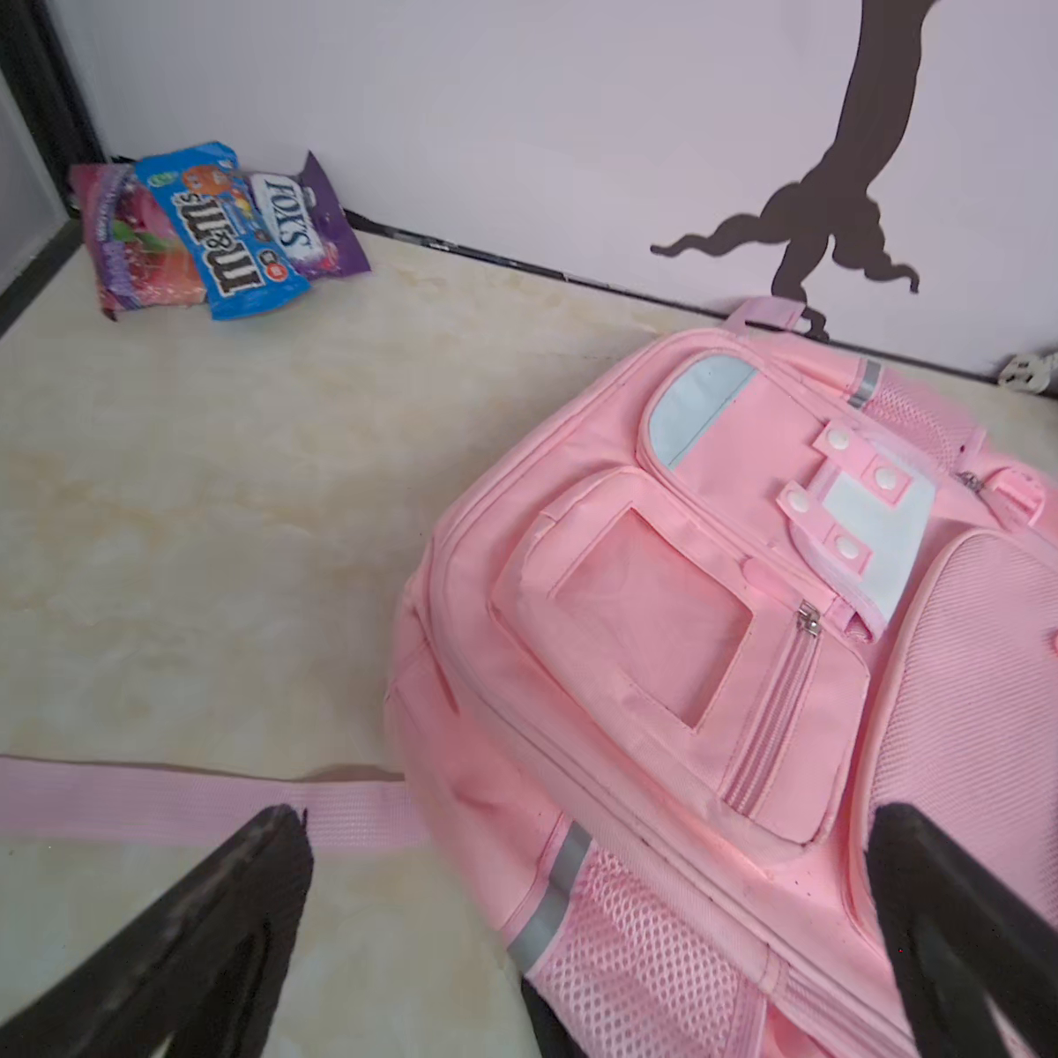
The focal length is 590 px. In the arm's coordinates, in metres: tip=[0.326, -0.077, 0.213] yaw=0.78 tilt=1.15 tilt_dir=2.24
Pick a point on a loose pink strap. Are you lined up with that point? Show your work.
Loose pink strap: at (93, 798)
Spot straight below the gripper: (490, 927)
Offset right in the picture ≈ -0.162 m
Offset up in the picture ≈ 0.045 m
Picture right, in the arm's axes = (cos(yaw), sin(yaw)) = (cos(0.78), sin(0.78)) = (0.711, 0.703)
Picture up, in the arm's axes = (-sin(yaw), cos(yaw)) = (-0.703, 0.711)
Move = offset right · picture right + offset up · picture up = -0.162 · (0.711, 0.703) + 0.045 · (-0.703, 0.711) = (-0.147, -0.082) m
Goal = tip + move = (0.326, -0.077) + (-0.147, -0.082) = (0.179, -0.159) m
Distance to move = √((-0.147)² + (-0.082)²) = 0.168 m
Lined up (within 0.02 m)? 0.168 ≥ 0.02, so no
